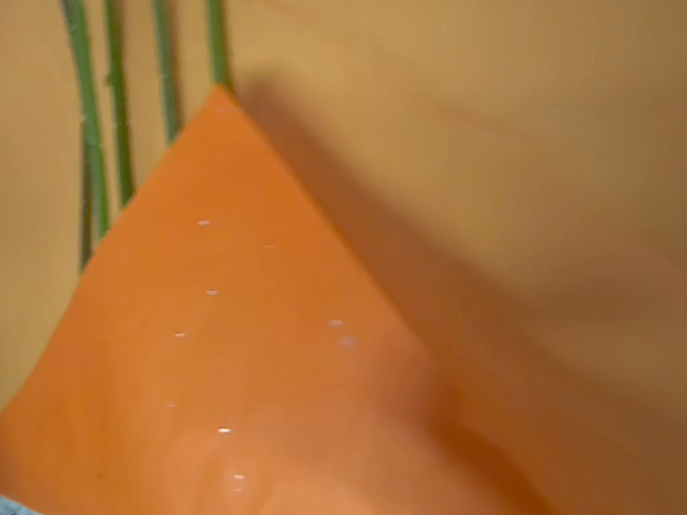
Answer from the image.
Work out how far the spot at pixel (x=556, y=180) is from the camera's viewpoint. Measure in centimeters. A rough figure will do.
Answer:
14 cm
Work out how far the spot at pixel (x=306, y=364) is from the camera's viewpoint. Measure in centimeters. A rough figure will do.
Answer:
15 cm
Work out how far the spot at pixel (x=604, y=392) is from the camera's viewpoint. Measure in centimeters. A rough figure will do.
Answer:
13 cm
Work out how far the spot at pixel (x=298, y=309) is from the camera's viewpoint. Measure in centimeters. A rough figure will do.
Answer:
16 cm
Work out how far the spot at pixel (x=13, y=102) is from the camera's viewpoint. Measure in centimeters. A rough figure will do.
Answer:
22 cm
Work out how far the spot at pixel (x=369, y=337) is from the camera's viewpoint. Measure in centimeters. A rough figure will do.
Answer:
15 cm
